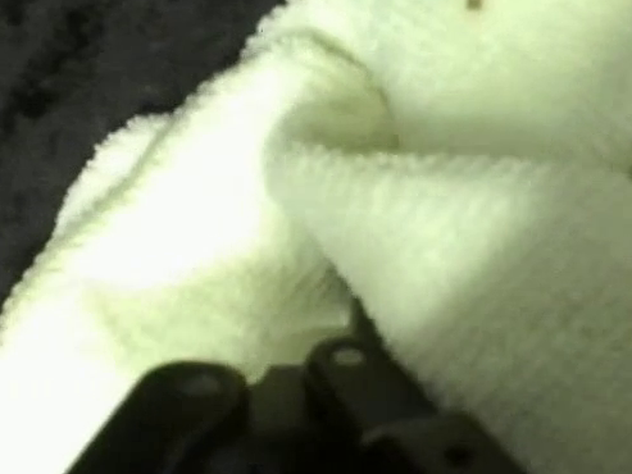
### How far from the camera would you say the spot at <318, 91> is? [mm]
About 142 mm.

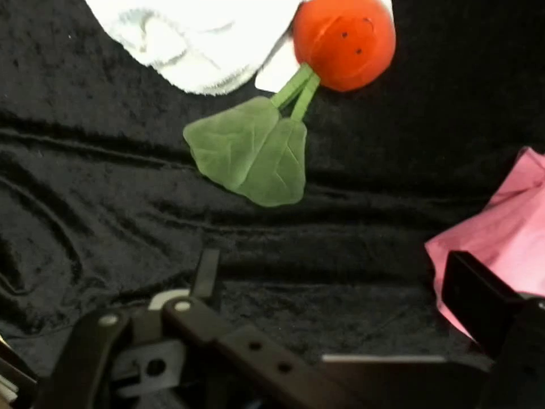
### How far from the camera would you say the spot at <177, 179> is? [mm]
About 374 mm.

